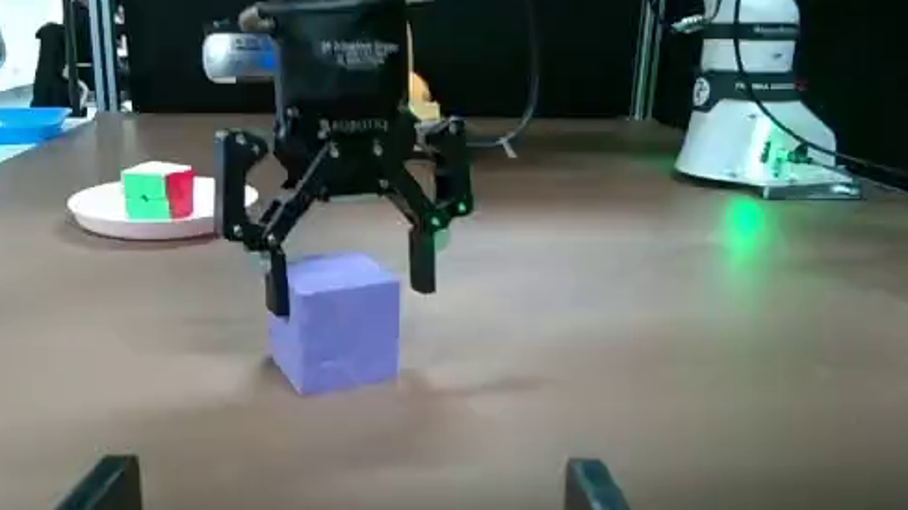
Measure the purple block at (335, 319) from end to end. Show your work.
Physical size ≈ 7.7 cm
Endpoints: (335, 256), (335, 390)
Size in the image = 390 − 256 = 134 px
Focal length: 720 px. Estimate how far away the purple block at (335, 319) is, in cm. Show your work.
Depth = focal length × physical size ÷ size in the image = 720 × 7.7 ÷ 134 = 41.4 cm
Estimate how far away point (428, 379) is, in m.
0.42
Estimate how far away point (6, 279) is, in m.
0.56
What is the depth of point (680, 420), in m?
0.38
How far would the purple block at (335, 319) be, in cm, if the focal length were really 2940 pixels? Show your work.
Depth = focal length × physical size ÷ size in the image = 2940 × 7.7 ÷ 134 = 168.9 cm
